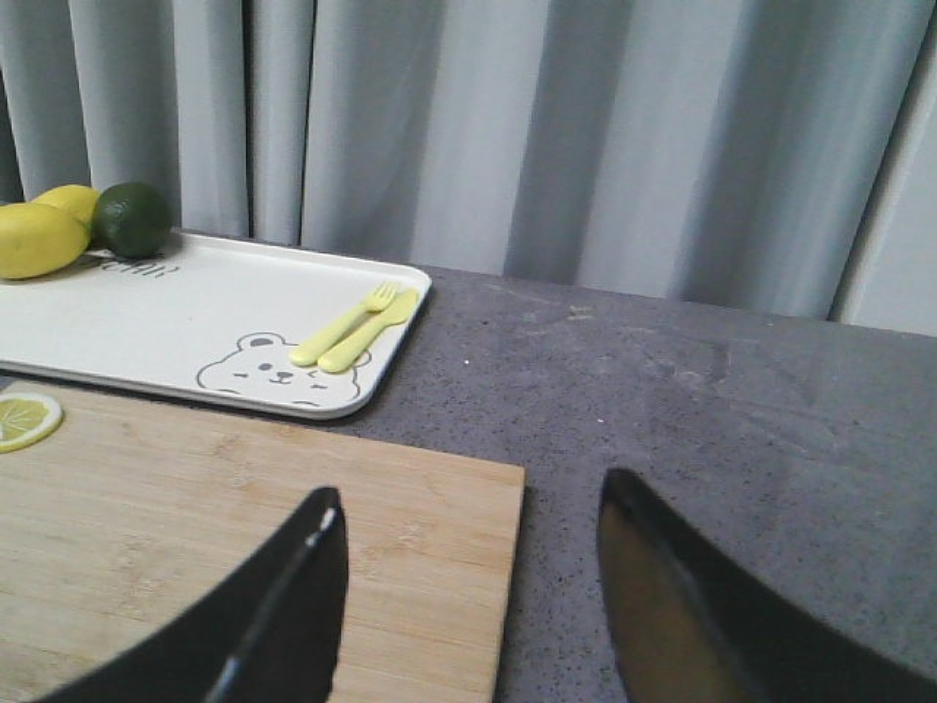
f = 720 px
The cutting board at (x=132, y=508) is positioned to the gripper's left.
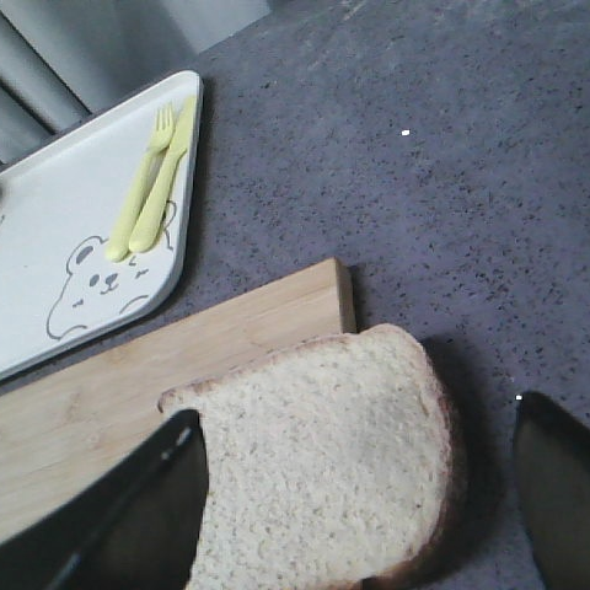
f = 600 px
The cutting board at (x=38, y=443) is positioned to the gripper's left.
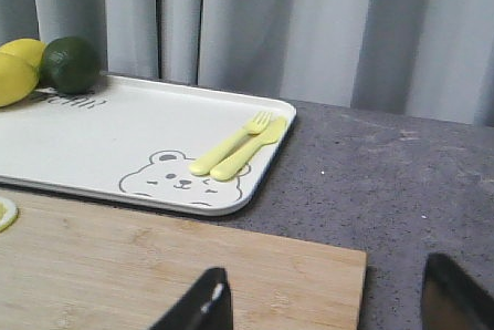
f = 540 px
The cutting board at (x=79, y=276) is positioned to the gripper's left.
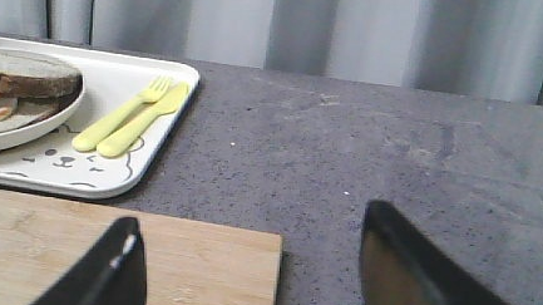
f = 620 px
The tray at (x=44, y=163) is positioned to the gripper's left.
